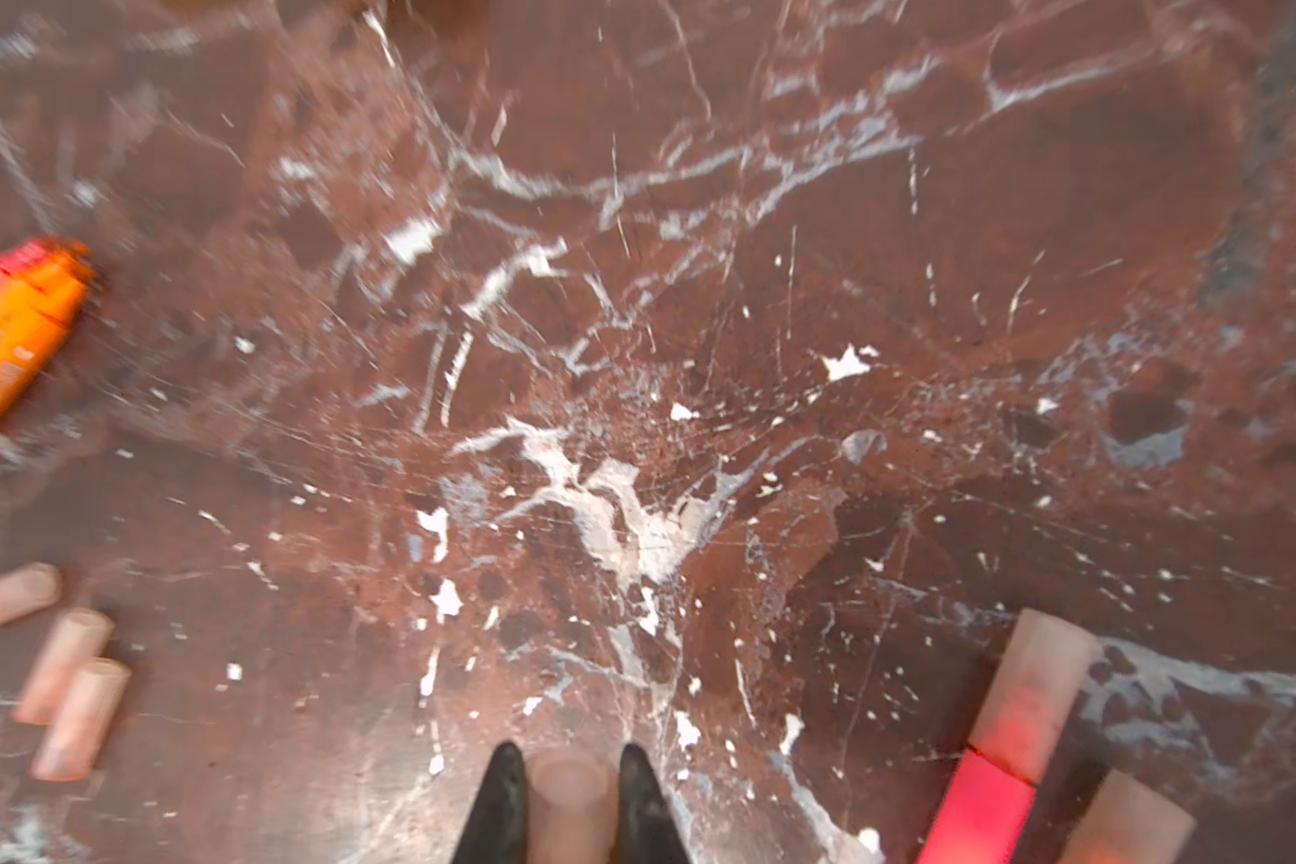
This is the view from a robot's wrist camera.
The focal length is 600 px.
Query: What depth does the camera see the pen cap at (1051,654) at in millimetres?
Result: 146 millimetres, roughly.
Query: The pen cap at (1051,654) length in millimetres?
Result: I'd put the pen cap at (1051,654) at 36 millimetres.
